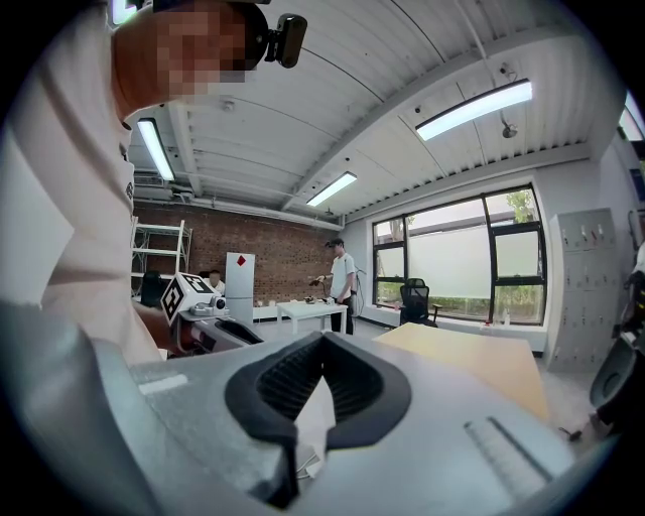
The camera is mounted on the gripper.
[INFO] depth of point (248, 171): 234.3 centimetres
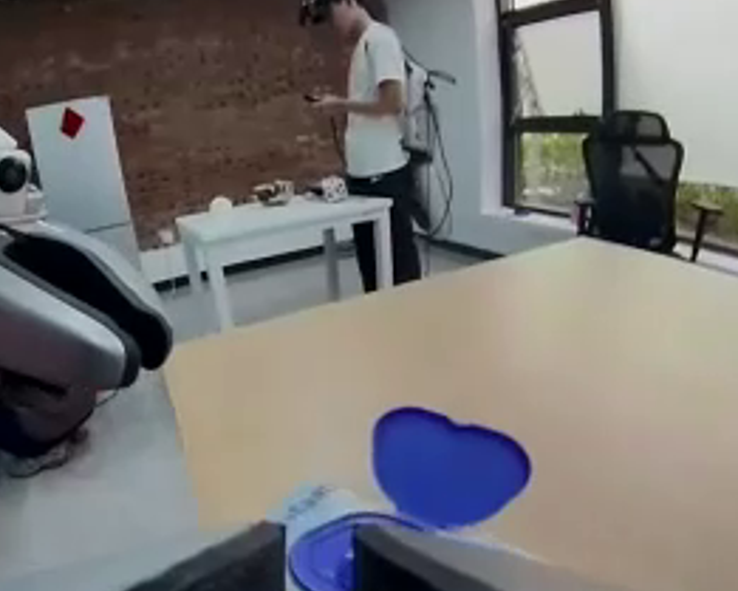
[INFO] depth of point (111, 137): 235.8 centimetres
